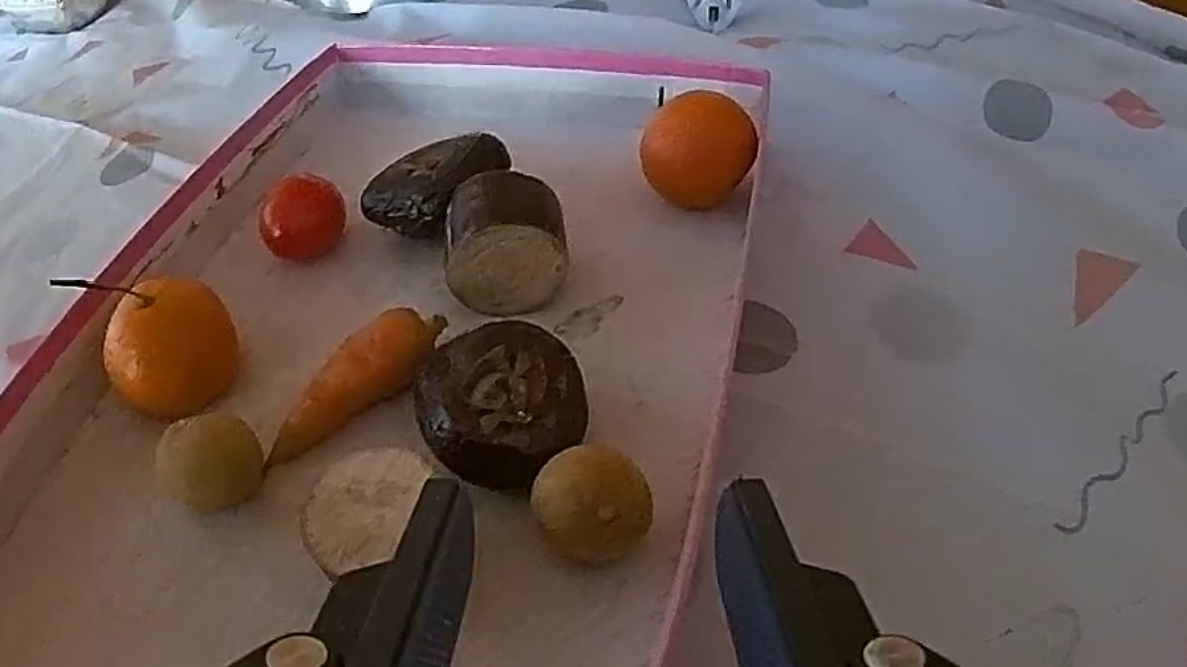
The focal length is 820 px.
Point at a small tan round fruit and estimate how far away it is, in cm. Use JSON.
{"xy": [592, 503], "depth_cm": 16.7}
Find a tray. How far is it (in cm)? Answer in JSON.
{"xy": [39, 569], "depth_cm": 17.6}
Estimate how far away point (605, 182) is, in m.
0.288
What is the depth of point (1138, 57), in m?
0.358
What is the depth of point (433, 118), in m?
0.327
